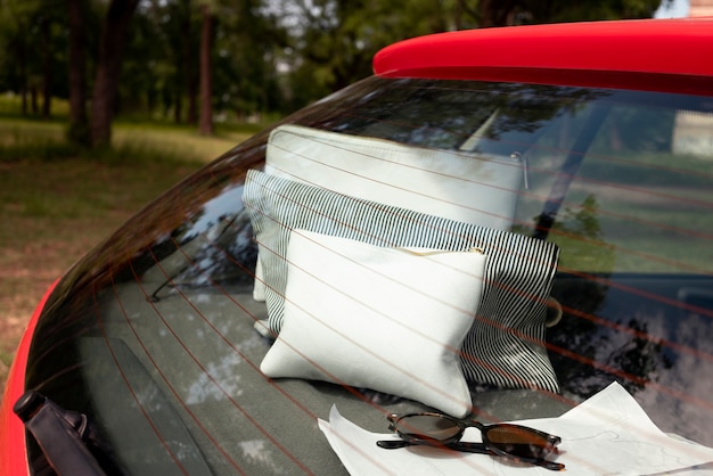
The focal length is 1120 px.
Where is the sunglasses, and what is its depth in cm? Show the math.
Pixel: (456, 428)
Endpoints: (390, 426), (556, 449)
Size in pixels = sqrt((556 - 390)**2 + (449 - 426)**2) = 168 px
Actual size ~ 13.9 cm
Depth = focal length * actual size / size in pixels = 1120 * 13.9 / 168 = 92.7 cm
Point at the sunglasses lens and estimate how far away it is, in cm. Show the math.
Pixel: (427, 427)
Endpoints: (393, 425), (459, 429)
Size in pixels = sqrt((459 - 393)**2 + (429 - 425)**2) = 66 px
Actual size ~ 5.5 cm
Depth = focal length * actual size / size in pixels = 1120 * 5.5 / 66 = 93.3 cm
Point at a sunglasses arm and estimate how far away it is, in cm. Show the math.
Pixel: (451, 445)
Endpoints: (376, 442), (492, 453)
Size in pixels = sqrt((492 - 376)**2 + (453 - 442)**2) = 117 px
Actual size ~ 9.6 cm
Depth = focal length * actual size / size in pixels = 1120 * 9.6 / 117 = 91.9 cm
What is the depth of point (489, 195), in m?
1.05
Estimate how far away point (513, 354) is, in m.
1.01
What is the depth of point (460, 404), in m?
0.96
